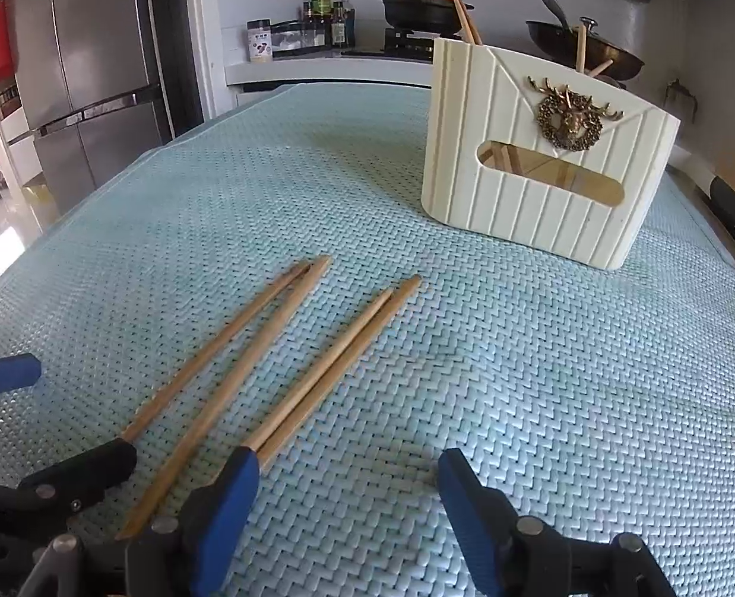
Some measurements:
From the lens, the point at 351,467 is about 120 mm away.
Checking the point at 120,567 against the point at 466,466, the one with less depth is the point at 120,567.
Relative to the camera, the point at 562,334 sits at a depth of 174 mm.
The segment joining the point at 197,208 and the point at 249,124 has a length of 245 mm.
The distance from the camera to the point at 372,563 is 93 mm.
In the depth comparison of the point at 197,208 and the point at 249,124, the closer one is the point at 197,208.
